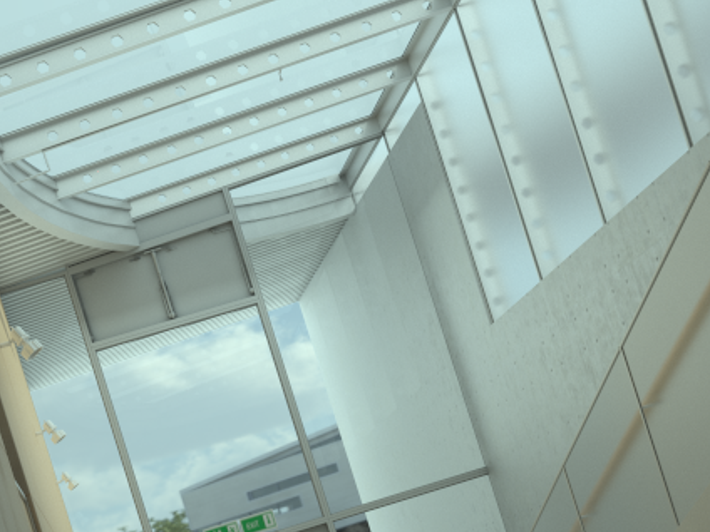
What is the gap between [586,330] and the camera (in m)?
12.5

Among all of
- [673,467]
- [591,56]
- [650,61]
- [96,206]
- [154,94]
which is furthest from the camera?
[96,206]

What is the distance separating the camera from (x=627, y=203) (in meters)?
11.2

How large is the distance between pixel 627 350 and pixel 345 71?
25.9 feet

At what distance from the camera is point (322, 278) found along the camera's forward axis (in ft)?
54.4

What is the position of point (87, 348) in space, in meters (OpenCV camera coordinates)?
(-2.98, 0.91, 15.90)

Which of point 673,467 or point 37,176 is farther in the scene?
point 37,176

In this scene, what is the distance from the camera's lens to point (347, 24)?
13.7m

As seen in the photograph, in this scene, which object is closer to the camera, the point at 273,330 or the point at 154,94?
the point at 154,94

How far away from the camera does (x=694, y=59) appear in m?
9.82

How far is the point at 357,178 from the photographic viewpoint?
1696 centimetres

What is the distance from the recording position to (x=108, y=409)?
15764 millimetres

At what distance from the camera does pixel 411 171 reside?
16319mm

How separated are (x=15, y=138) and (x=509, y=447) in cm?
605

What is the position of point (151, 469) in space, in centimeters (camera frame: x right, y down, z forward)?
(-226, 223, 1570)

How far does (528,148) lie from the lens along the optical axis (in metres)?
12.9

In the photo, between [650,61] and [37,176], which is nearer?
[650,61]

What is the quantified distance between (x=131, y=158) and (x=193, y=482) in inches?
142

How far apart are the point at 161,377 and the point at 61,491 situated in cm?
171

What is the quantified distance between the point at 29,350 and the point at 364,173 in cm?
972

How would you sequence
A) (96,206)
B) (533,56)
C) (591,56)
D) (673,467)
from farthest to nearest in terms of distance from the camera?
(96,206) → (533,56) → (591,56) → (673,467)

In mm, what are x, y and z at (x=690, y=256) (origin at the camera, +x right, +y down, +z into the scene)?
(1527, -15, 6836)

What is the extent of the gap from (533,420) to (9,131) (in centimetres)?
573
